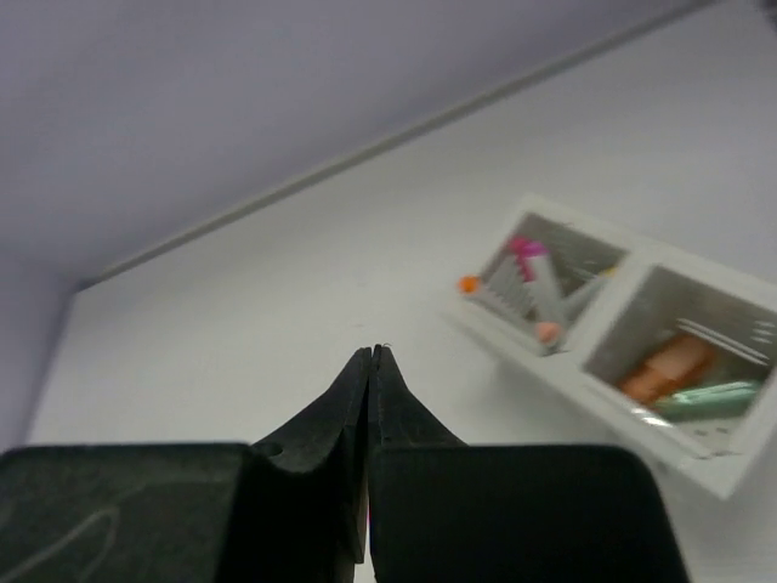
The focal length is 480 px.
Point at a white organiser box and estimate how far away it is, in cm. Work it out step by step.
Location: (662, 286)
Opposite edges: (592, 415), (671, 247)
Span in the image = sqrt((671 - 592)^2 + (415 - 247)^2) = 186 px
True span ≈ 10.5 cm
Distance = focal length * true span / span in the image = 480 * 10.5 / 186 = 27.1 cm
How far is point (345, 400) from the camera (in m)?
0.098
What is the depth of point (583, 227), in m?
0.298
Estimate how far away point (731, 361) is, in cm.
28.2
